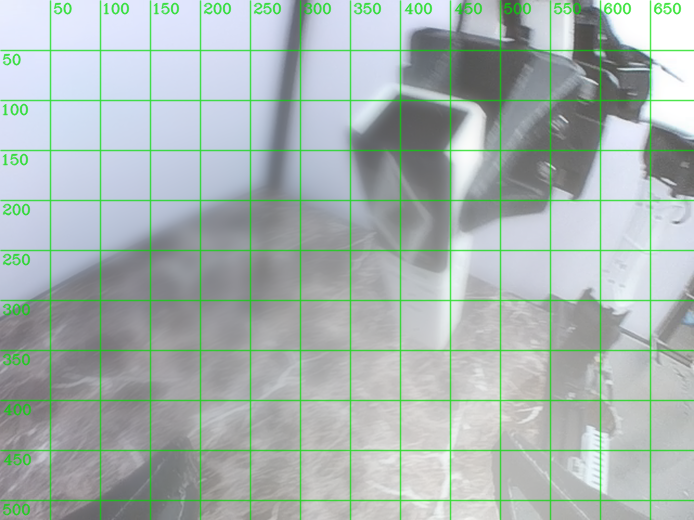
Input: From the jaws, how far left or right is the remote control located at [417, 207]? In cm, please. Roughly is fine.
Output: My estimate is 2 centimetres to the right.
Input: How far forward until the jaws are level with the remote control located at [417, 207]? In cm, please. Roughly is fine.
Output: Close to 4 centimetres.
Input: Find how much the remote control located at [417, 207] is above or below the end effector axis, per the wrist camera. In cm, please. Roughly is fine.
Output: A correction of 6 centimetres up.
